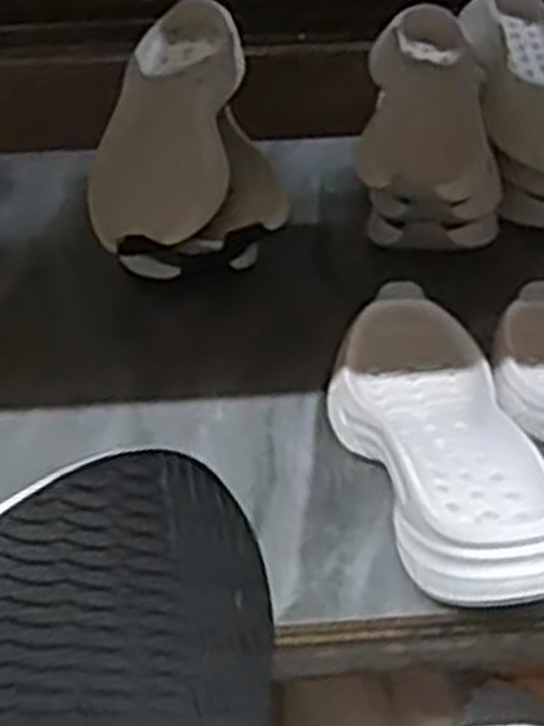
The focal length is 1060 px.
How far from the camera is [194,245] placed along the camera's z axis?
78.1 cm

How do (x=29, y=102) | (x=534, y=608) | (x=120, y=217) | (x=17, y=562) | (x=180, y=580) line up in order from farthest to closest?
(x=29, y=102) > (x=120, y=217) > (x=534, y=608) > (x=180, y=580) > (x=17, y=562)

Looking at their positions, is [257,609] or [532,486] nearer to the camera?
[257,609]

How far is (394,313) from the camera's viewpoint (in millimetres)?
744

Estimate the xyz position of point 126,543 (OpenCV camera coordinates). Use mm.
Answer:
(-41, 50, 305)

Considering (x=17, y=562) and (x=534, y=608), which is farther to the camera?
(x=534, y=608)

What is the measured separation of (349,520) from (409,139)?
1.140ft

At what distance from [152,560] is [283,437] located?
1.219 feet

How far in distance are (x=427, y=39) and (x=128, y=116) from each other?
0.917ft

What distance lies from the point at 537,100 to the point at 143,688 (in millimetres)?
739

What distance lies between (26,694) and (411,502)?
34.0 centimetres

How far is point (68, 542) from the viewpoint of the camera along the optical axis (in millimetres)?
293

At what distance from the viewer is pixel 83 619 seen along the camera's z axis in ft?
0.96

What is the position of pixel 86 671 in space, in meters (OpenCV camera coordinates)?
(-0.049, 0.080, 0.289)

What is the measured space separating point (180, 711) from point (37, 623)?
4.9 cm

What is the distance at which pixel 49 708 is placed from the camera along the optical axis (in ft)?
0.92

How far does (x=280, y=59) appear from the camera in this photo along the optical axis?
1623mm

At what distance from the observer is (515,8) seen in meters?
0.98

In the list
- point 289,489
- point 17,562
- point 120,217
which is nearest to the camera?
point 17,562

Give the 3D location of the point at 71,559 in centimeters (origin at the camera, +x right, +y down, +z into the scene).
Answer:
(-5.4, 5.2, 29.2)

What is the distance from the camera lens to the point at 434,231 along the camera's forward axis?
84.2 cm

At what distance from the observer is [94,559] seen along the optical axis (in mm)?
297

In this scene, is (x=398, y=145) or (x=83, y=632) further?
(x=398, y=145)
